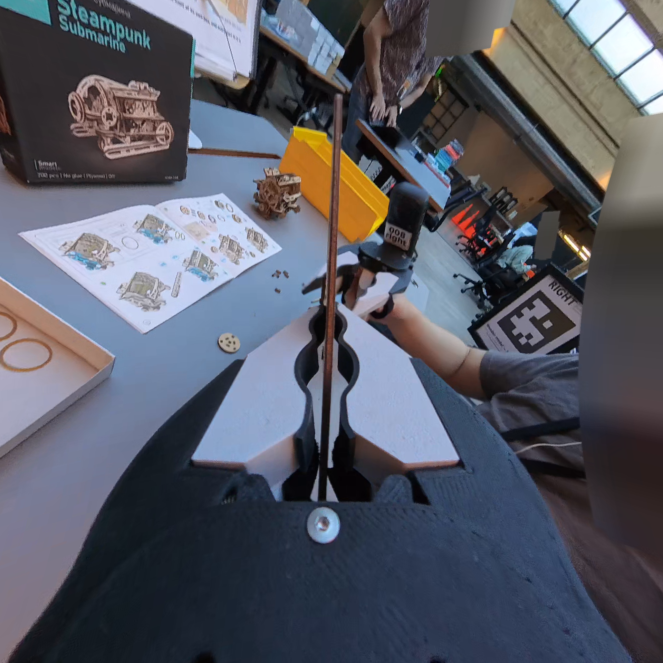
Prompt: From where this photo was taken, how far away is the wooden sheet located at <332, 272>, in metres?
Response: 0.119 metres

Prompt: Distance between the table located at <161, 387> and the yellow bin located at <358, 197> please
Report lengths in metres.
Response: 0.593 metres

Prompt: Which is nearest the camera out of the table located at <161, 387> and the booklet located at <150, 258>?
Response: the table

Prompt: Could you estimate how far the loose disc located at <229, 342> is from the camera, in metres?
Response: 0.333 metres

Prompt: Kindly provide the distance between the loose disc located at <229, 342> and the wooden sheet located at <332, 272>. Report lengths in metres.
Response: 0.250 metres

